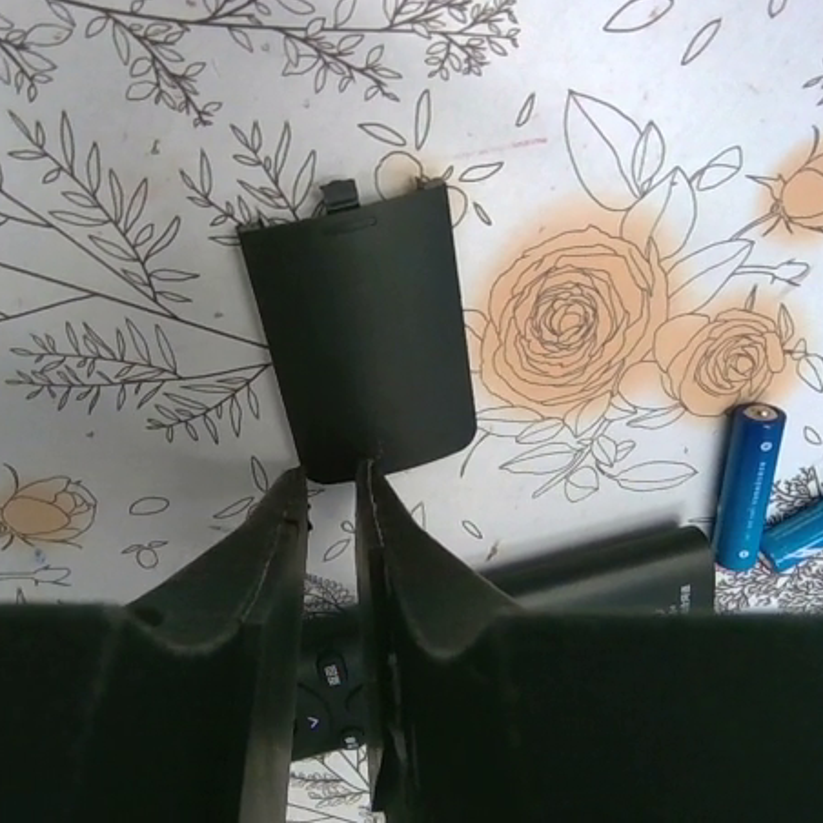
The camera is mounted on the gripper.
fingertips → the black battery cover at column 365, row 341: 3 centimetres
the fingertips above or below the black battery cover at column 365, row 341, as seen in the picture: below
